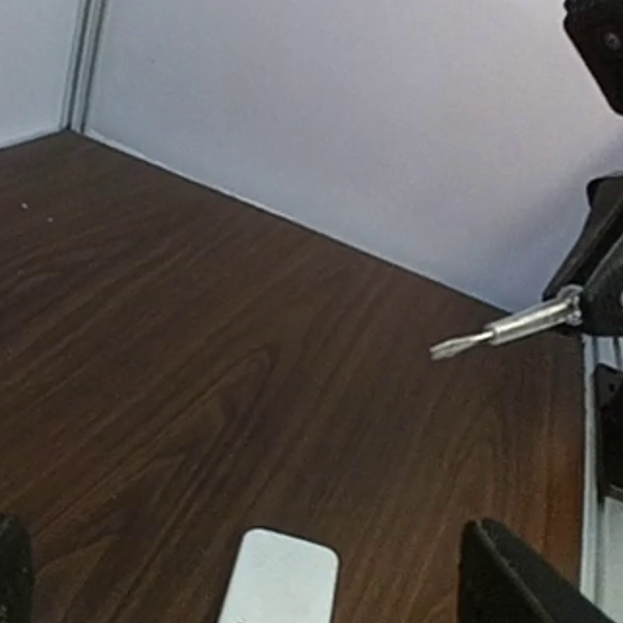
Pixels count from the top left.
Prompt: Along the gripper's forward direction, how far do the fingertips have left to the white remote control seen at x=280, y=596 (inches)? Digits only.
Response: 4.8

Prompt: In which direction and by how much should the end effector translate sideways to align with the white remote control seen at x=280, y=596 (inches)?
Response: 0.8 right

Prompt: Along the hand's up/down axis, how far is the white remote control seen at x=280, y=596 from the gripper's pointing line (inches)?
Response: 8.1 down

